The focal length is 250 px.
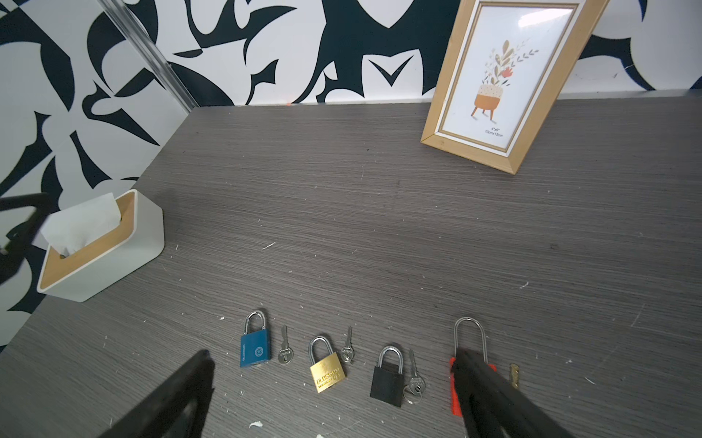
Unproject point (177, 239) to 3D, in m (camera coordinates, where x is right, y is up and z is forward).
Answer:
(-0.292, -0.030, 0.457)

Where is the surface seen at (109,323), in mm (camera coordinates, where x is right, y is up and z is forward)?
(-368, -157, 402)

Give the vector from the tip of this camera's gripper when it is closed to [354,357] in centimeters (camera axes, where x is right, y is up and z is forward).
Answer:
(2.4, -9.8, 19.2)

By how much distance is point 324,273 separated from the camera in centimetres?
34.8

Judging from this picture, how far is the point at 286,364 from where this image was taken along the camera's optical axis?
0.990ft

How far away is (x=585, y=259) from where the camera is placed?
27.6 cm

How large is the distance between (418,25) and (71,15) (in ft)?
2.285

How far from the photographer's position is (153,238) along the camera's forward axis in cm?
43.8

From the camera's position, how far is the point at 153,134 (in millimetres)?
677

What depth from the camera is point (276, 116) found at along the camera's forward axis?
0.573m

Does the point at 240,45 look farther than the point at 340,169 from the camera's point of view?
Yes

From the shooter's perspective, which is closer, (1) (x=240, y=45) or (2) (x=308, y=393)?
(2) (x=308, y=393)

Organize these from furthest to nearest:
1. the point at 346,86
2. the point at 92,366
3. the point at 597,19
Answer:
the point at 346,86 → the point at 92,366 → the point at 597,19

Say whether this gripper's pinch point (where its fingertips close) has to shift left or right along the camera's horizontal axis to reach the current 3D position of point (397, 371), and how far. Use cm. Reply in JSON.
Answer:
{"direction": "right", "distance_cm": 6.9}

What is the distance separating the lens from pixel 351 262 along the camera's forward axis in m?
0.346

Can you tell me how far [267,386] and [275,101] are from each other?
0.597 meters

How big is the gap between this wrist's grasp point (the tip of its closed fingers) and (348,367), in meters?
0.217

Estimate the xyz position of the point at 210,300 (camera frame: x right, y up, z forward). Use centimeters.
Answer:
(-19.0, -11.2, 37.5)

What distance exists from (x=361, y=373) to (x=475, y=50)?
0.408 metres

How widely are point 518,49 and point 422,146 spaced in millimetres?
160

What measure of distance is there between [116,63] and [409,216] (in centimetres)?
75.2

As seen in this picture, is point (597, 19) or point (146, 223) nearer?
point (597, 19)

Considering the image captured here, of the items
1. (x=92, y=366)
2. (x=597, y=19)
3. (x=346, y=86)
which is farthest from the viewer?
(x=346, y=86)

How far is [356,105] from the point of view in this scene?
0.520 m

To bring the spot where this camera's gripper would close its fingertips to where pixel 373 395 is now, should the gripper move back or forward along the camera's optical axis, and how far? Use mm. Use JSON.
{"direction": "forward", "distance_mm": 159}

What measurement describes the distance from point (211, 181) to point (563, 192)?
59.4 centimetres

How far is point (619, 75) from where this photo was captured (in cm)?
38.1
